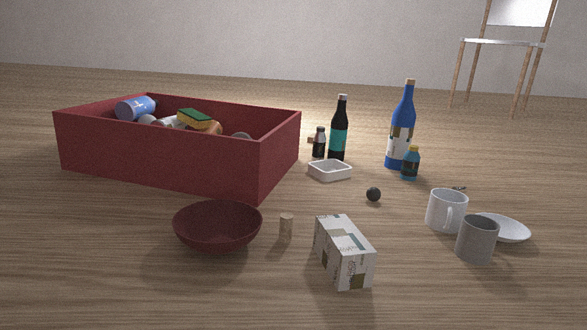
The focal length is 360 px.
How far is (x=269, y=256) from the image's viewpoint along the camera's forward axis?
2.304ft

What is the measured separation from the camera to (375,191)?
94.9cm

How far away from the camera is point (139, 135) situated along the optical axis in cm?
91.7

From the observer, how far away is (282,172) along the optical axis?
107.0 centimetres

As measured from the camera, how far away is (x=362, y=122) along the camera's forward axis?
6.131 feet

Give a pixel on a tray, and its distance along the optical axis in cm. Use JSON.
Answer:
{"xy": [329, 167], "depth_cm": 118.9}

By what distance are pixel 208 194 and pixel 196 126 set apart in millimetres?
290

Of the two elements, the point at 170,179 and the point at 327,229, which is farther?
the point at 170,179

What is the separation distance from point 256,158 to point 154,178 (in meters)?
0.303

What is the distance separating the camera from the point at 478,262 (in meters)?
0.721

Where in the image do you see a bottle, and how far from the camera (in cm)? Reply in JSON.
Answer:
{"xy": [319, 144], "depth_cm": 121.3}

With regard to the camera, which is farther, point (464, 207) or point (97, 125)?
point (97, 125)

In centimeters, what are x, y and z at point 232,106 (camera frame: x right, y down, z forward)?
(-21.1, -20.4, 124.6)

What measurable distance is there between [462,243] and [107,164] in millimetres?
904

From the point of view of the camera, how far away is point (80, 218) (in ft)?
2.578

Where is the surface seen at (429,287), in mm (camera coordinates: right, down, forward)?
(246, 222, 646)

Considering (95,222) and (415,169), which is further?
(415,169)

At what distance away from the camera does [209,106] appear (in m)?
1.270

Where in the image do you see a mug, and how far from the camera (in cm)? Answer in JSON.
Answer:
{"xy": [476, 239], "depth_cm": 70.8}

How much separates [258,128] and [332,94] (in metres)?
1.525
